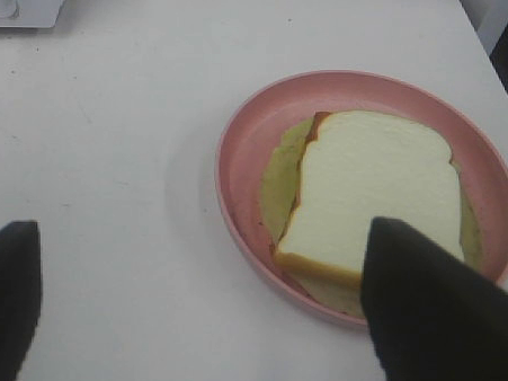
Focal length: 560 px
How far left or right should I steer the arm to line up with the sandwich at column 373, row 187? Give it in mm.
Estimate: 116 millimetres to the right.

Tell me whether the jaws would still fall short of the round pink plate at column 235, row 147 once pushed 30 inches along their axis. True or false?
False

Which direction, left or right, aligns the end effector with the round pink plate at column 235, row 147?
From what I can see, right.

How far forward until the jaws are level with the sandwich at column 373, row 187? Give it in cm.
Roughly 22.3 centimetres ahead of the tips.

